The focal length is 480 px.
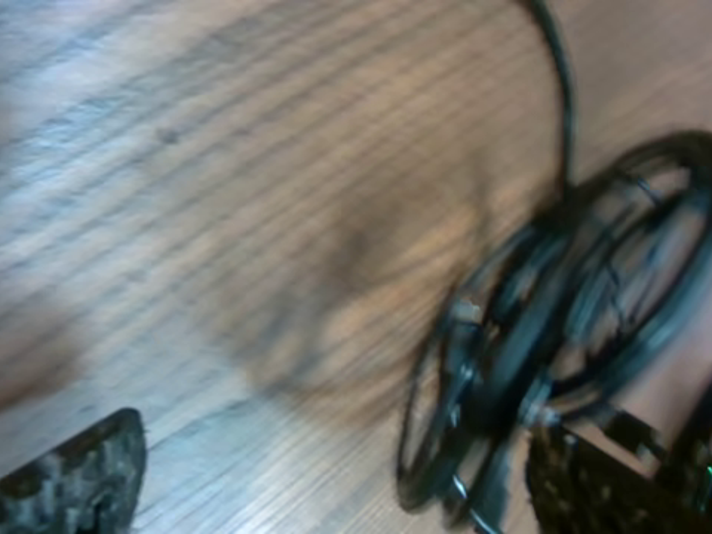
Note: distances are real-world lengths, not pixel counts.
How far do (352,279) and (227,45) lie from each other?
7.4 centimetres

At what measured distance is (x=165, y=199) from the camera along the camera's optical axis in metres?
0.11

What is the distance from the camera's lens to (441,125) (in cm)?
16.4

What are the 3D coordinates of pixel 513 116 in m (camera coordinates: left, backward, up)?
(-0.062, -0.190, 0.059)

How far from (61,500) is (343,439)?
0.349 ft

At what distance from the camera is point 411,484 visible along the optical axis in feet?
0.64

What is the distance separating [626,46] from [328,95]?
190 mm

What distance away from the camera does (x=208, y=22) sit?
10.6cm

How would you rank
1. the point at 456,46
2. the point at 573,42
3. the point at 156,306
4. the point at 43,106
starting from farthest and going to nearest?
the point at 573,42, the point at 456,46, the point at 156,306, the point at 43,106

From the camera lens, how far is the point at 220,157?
114mm

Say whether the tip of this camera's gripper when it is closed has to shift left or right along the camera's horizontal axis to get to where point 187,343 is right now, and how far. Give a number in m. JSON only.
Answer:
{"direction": "left", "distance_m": 0.038}

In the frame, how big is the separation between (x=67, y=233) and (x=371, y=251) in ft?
0.28

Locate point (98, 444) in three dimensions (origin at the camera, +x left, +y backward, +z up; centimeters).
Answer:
(4.2, -7.7, -2.9)

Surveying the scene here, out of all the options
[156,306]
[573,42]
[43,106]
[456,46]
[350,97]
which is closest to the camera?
[43,106]

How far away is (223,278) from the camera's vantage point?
4.78 inches

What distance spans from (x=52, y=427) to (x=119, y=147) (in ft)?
0.20

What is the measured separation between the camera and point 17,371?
0.312ft

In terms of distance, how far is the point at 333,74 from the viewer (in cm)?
13.1

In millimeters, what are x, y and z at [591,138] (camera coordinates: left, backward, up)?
(-114, -237, 62)

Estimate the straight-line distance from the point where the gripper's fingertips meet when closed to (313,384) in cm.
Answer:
5.5

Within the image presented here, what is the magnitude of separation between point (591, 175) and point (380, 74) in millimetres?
152

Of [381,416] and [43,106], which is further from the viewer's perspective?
[381,416]

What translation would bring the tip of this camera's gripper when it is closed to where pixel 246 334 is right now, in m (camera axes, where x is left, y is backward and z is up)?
(0.026, -0.035, 0.016)

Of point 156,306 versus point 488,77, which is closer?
point 156,306

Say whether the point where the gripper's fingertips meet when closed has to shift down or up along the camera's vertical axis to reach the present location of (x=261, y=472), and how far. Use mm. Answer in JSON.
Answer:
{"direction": "down", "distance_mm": 27}

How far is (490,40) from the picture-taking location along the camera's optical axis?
172 millimetres

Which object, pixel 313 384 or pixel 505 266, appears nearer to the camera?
pixel 313 384
